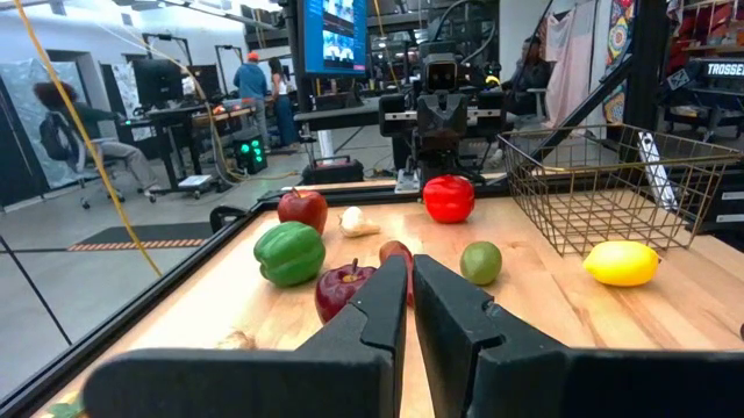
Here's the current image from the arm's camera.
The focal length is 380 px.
Determine the left-right offset of the small green fruit @ (479, 260) from the fingertips.
Options: 11.1 cm left | 11.1 cm right
11.1 cm right
Depth reading at the yellow lemon @ (621, 262)?
Options: 158.2 cm | 100.4 cm | 40.5 cm | 63.7 cm
40.5 cm
how far is the small green fruit @ (479, 260) in front of gripper along the direction its pointing
Options: 29.8 cm | 53.0 cm | 94.4 cm
29.8 cm
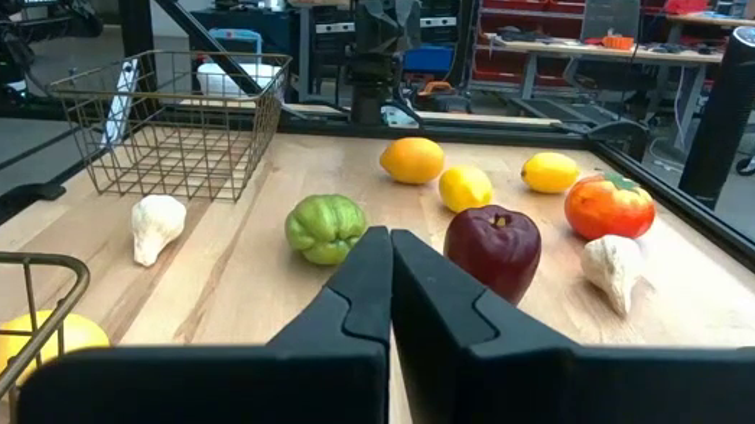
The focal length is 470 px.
Determine the left-right offset of the dark red apple @ (494, 235) from the fingertips.
Options: 9.2 cm right | 9.2 cm left
9.2 cm right
Depth reading at the dark red apple @ (494, 235)?
Options: 54.5 cm | 33.1 cm
33.1 cm
how far is the tomato-like orange fruit @ (609, 205) in front of gripper along the direction its pointing
Options: 17.4 cm | 102.7 cm | 56.8 cm | 31.4 cm
31.4 cm
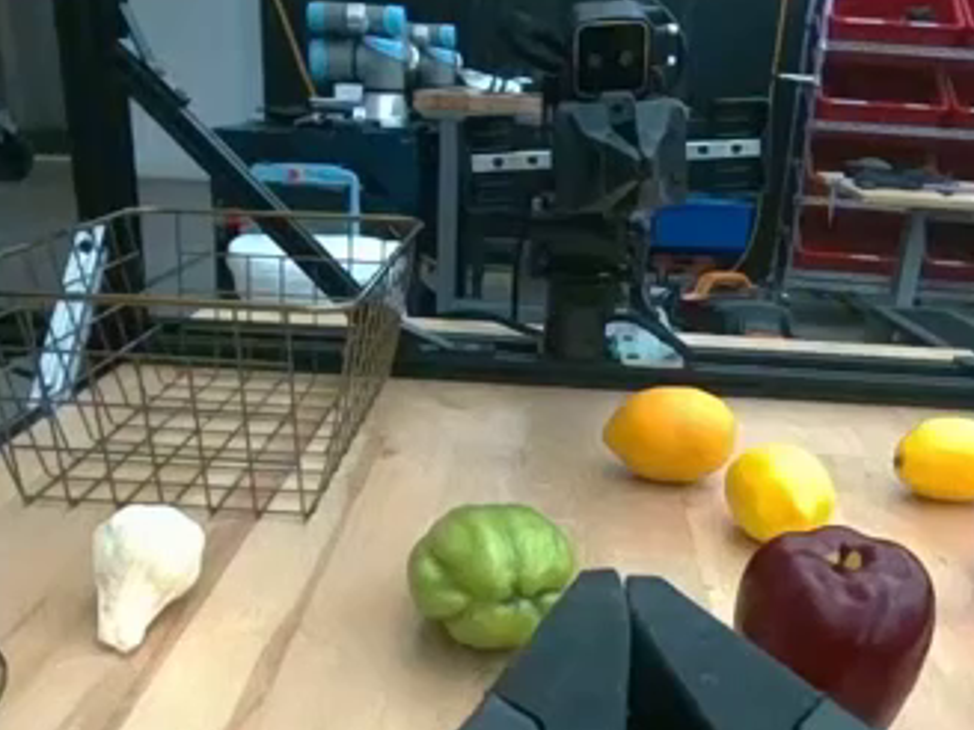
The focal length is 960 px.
Determine the left-right offset of the dark red apple @ (838, 589) from the fingertips.
Options: 9.2 cm right | 9.2 cm left
9.2 cm right
Depth reading at the dark red apple @ (838, 589)?
Options: 12.4 cm | 20.2 cm | 7.6 cm | 33.1 cm
33.1 cm
